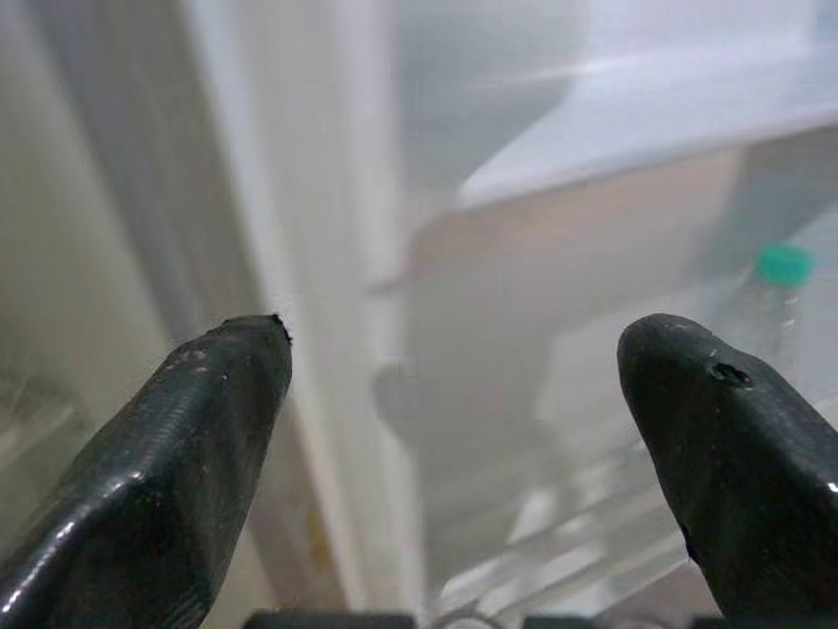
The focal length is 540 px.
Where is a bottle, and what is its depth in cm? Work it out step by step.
Pixel: (746, 315)
Edges: (723, 302), (799, 315)
Size in pixels = sqrt((799 - 723)^2 + (315 - 302)^2) = 77 px
Real size: about 5.1 cm
Distance = focal length * real size / size in pixels = 540 * 5.1 / 77 = 35.8 cm
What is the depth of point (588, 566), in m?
0.365
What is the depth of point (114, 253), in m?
0.215
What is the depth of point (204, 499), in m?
0.066
